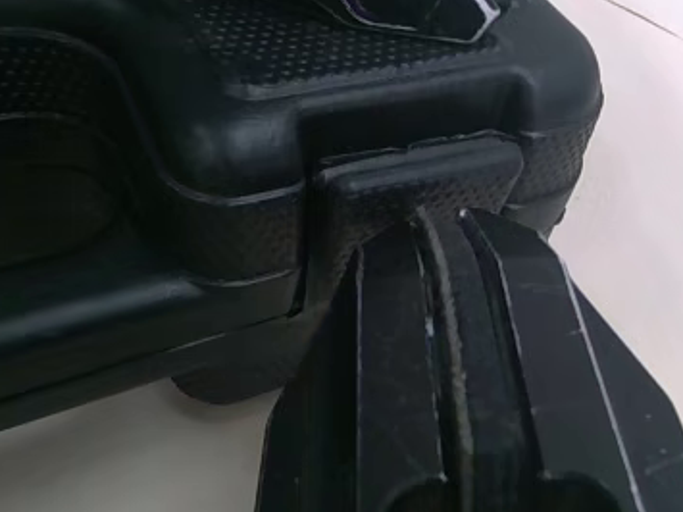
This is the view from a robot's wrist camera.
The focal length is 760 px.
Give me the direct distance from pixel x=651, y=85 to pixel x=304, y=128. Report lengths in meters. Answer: 0.153 meters
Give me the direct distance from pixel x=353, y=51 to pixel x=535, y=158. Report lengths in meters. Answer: 0.032 meters
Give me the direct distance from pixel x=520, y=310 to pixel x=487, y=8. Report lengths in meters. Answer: 0.050 meters
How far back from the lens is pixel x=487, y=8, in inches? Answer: 3.9 inches
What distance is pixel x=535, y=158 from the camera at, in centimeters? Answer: 10.7 centimeters
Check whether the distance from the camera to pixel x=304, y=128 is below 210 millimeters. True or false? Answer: true
